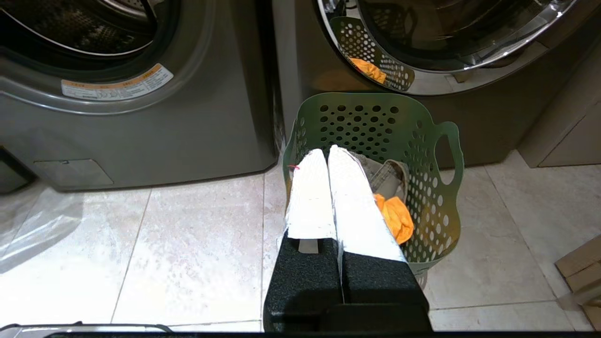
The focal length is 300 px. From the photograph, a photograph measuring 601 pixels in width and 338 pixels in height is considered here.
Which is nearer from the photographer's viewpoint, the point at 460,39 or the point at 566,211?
the point at 460,39

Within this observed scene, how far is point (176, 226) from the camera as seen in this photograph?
811 mm

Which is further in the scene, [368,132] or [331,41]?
[368,132]

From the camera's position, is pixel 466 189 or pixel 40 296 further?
pixel 466 189

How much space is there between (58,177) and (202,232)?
42.6cm

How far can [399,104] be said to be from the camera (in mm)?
661

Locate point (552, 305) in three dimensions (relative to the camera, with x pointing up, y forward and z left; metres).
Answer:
(-0.301, 0.662, -0.558)

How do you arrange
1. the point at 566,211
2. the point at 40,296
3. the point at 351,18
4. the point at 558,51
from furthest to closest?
the point at 566,211 → the point at 40,296 → the point at 558,51 → the point at 351,18

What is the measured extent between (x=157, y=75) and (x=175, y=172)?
28.8cm

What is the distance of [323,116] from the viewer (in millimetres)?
697

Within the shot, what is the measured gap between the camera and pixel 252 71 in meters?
0.654

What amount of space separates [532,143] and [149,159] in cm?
107.3

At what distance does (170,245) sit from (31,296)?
0.318 metres

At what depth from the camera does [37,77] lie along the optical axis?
2.056 ft

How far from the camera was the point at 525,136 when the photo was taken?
2.907 ft

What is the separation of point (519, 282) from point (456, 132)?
17.77 inches

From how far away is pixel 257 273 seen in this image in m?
0.724

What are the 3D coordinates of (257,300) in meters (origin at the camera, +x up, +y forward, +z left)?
(-0.296, 0.685, 0.098)

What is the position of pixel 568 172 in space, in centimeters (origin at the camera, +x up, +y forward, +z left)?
(-0.8, 88.0, -78.9)

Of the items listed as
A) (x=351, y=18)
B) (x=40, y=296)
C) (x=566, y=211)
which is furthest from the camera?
(x=566, y=211)

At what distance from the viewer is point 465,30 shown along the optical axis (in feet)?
2.107

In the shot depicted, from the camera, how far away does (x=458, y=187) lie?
0.472m

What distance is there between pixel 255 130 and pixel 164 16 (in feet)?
1.027
